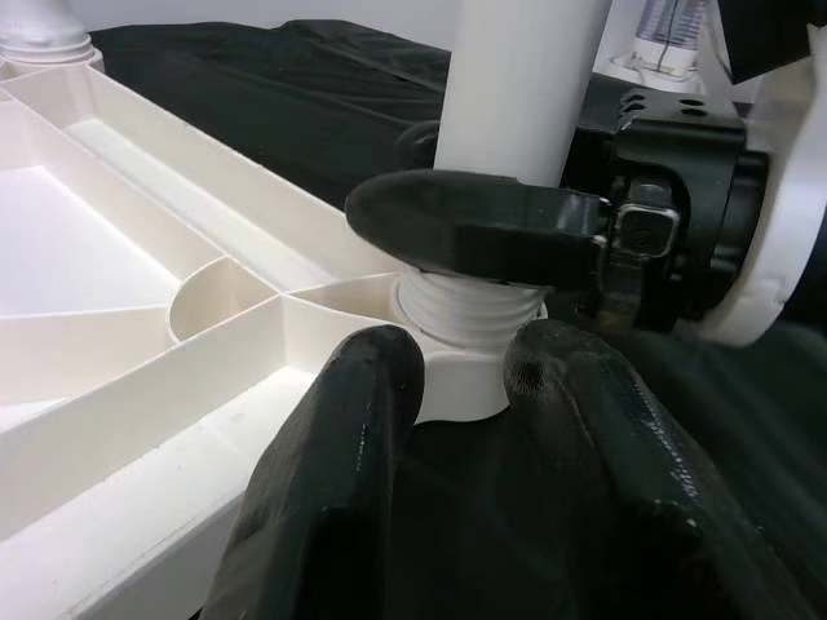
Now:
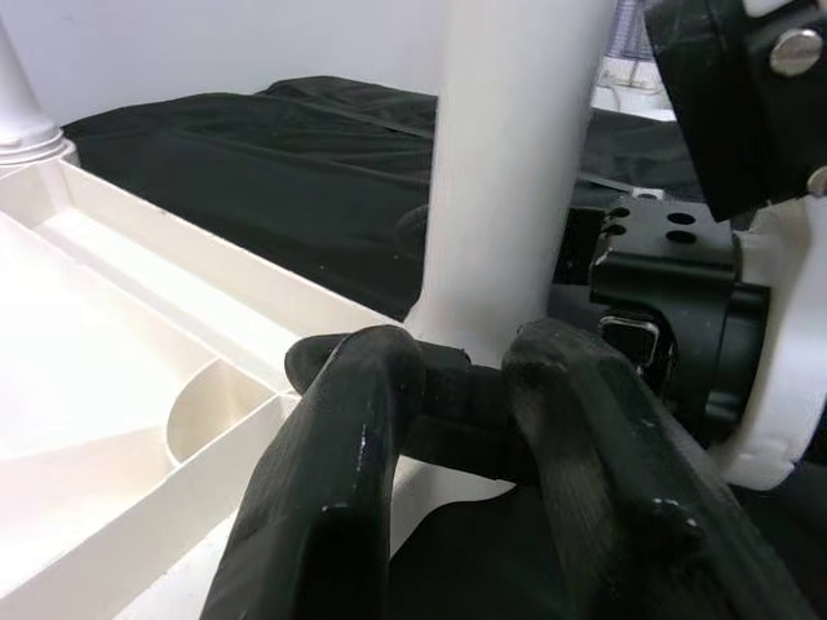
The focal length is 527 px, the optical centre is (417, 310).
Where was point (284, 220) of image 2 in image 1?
[294, 148]
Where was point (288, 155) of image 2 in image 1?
[301, 90]
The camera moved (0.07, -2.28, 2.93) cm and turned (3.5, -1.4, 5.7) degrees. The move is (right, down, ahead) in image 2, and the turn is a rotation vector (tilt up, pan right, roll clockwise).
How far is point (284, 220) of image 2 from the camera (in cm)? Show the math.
In image 1: (294, 148)
Lens distortion: small
With the camera's turn undone = (294, 148) rotated by (-3.5, 1.4, -5.7) degrees = (296, 195)
Disparity in y = 195 - 220 = -25 px
Pixels from centre = 195 - 310 = -115 px
Depth = (focal length * move down - pixels from centre * move ahead) / disparity = (527 * (-2.28) - (-115) * 2.93) / (-25) = (-1201.56 - (-336.95)) / (-25) = -864.61 / (-25) = 34.6 cm
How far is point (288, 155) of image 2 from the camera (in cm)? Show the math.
In image 1: (301, 90)
Lens distortion: small
With the camera's turn undone = (301, 90) rotated by (-3.5, 1.4, -5.7) degrees = (298, 139)
Disparity in y = 139 - 155 = -16 px
Pixels from centre = 139 - 310 = -171 px
Depth = (focal length * move down - pixels from centre * move ahead) / disparity = (527 * (-2.28) - (-171) * 2.93) / (-16) = (-1201.56 - (-501.03)) / (-16) = -700.53 / (-16) = 43.8 cm
